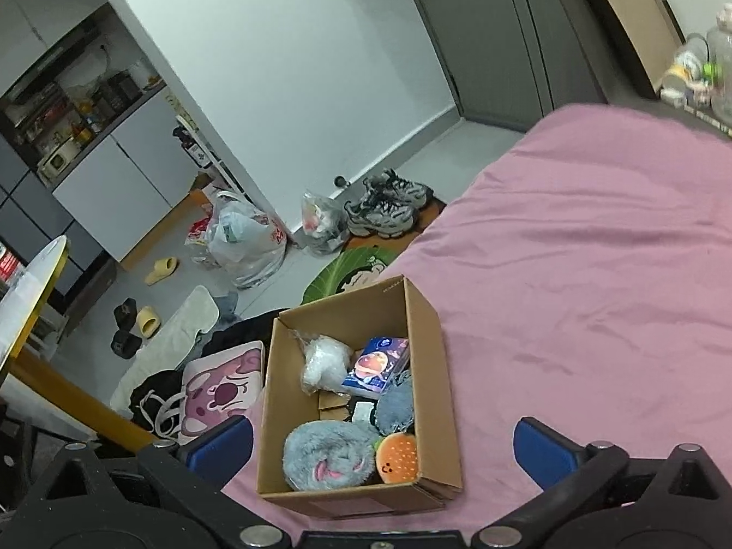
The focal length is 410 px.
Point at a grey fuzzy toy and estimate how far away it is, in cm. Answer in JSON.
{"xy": [326, 455], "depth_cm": 33.2}
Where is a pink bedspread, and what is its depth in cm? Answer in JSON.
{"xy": [614, 282], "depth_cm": 37.6}
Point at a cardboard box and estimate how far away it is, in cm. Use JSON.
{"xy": [390, 307], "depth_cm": 40.9}
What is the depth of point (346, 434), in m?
0.35
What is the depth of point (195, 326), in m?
1.42
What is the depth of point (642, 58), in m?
0.53
